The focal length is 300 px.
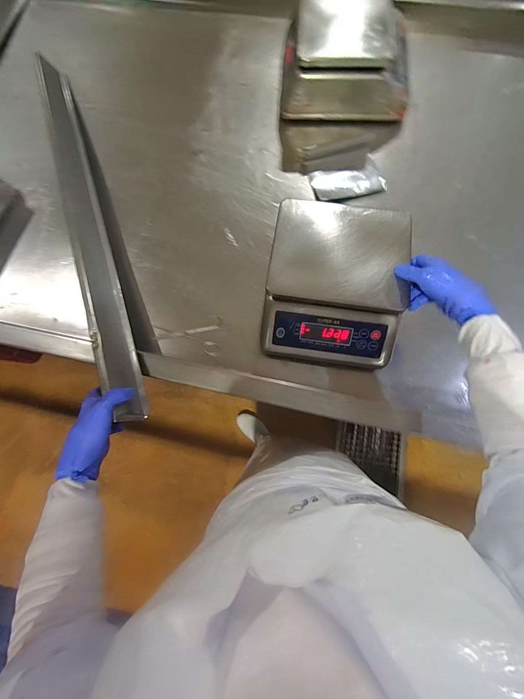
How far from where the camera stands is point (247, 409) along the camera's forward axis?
4.275 ft

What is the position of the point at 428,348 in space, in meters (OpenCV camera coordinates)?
(0.303, -0.002, 0.540)

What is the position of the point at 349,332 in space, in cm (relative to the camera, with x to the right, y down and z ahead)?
(14.6, -2.8, 49.4)

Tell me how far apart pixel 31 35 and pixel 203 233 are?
2.814 feet

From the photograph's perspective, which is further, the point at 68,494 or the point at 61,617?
the point at 68,494

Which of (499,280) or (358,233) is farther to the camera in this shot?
(499,280)

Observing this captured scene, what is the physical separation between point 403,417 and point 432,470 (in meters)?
0.911

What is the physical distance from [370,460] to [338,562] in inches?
49.10

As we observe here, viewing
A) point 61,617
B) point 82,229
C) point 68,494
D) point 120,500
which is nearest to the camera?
point 61,617

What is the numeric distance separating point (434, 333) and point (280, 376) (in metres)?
0.288

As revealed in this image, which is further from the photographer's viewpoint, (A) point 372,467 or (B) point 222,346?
(A) point 372,467

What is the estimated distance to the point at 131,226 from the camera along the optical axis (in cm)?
63.5

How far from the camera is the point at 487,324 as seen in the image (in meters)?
0.364

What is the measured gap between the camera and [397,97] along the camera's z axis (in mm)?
644

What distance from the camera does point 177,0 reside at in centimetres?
80.7

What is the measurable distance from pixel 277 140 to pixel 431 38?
1.356 ft

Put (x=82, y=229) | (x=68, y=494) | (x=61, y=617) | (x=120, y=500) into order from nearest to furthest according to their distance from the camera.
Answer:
(x=61, y=617) < (x=68, y=494) < (x=82, y=229) < (x=120, y=500)

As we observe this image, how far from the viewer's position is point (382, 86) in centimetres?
62.4

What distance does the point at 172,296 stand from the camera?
59.0cm

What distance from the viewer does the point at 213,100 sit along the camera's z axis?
73.1 centimetres

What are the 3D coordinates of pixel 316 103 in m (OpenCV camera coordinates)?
(0.123, -0.556, 0.669)

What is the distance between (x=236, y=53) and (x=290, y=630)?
1.114m

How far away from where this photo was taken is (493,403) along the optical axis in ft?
1.128
